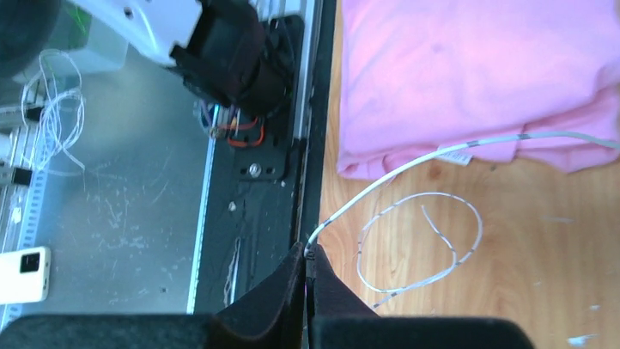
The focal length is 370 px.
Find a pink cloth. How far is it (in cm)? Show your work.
Position in the image: (467, 70)
Endpoints: (342, 89), (616, 89)
Size in pixels = 616 - 342 = 274 px
Real size ≈ 23.1 cm
Distance from the camera = focal length · real size / size in pixels = 370 · 23.1 / 274 = 31.2 cm
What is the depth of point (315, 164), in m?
0.402
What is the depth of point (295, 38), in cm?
42.9
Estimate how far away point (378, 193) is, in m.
0.363
